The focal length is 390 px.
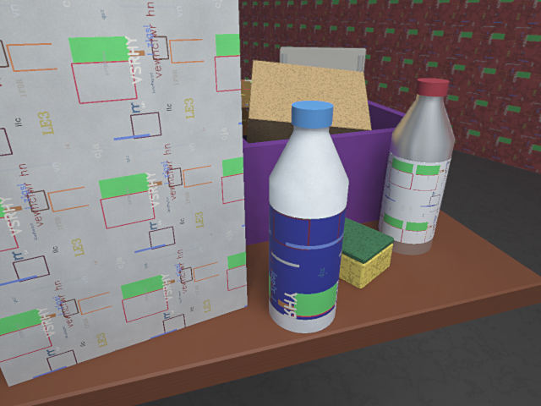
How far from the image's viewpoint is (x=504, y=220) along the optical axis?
2.10 m

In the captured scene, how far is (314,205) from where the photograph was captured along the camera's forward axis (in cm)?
27.8

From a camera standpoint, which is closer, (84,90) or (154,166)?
(84,90)

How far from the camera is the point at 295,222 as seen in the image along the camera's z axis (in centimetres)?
28.7

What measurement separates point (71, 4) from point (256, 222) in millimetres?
287

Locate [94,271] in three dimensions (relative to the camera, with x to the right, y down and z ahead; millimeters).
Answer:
(-127, 49, 278)

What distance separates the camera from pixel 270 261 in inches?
12.80

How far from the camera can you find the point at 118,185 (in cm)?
26.2

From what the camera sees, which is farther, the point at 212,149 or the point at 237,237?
the point at 237,237

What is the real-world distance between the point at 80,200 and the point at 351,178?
0.31 meters

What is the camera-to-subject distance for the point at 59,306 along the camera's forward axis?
0.28 m

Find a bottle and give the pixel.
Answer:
(306, 222)

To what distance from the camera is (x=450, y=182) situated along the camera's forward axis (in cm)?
256.3

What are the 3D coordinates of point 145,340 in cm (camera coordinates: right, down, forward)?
(-10.5, 11.5, 32.4)

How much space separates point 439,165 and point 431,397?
1.01 m

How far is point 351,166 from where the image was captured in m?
0.46

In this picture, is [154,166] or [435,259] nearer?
[154,166]

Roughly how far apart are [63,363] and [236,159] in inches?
8.07
